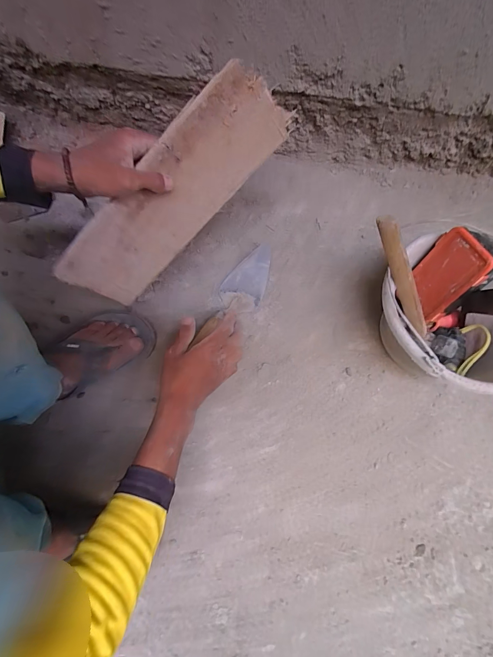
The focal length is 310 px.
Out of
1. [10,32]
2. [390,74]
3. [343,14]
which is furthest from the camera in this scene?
[10,32]

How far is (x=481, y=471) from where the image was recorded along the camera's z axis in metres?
0.490

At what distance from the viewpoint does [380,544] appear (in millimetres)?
476

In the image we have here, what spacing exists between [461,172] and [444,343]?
1.378ft

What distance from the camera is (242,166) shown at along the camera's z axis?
0.431 meters

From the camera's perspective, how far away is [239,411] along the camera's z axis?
54.5 centimetres

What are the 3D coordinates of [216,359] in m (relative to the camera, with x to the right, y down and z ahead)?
(-0.039, 0.043, 0.437)

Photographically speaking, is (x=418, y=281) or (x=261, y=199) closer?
(x=418, y=281)

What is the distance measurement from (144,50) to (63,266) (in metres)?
0.381

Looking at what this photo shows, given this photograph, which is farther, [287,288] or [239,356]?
[287,288]

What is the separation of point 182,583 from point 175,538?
6.3cm

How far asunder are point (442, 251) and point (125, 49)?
58.5cm

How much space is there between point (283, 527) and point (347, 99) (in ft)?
2.343

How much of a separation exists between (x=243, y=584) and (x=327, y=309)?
1.525 feet

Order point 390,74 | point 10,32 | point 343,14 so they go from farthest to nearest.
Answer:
point 10,32
point 390,74
point 343,14

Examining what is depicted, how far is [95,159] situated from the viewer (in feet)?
1.171

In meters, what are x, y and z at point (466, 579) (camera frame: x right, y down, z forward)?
(0.336, 0.380, 0.451)

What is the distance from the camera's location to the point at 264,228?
63.8 centimetres

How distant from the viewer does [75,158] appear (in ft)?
1.158

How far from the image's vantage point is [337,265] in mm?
604

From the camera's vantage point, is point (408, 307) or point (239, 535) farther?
point (239, 535)

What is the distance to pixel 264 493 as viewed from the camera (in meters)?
0.510

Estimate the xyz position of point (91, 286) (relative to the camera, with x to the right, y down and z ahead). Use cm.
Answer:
(-20.9, -5.8, 44.4)
